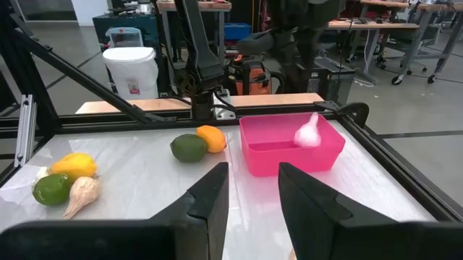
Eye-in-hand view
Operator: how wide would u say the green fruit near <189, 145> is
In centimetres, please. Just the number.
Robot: 7.1
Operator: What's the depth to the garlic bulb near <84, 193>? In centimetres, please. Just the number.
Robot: 36.2
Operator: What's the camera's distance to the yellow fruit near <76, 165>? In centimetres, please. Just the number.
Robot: 40.3
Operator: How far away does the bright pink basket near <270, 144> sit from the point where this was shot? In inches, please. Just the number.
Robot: 20.9
